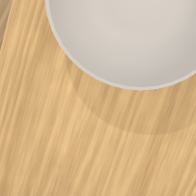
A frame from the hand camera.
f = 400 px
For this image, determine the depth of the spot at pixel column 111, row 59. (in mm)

361 mm from the camera.

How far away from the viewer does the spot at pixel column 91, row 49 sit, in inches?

14.0 in, roughly.

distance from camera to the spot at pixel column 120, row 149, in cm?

Roughly 41.7 cm.

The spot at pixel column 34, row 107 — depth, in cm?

The depth is 40.3 cm.

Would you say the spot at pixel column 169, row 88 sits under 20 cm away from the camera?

no

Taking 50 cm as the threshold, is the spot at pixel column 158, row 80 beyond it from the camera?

no

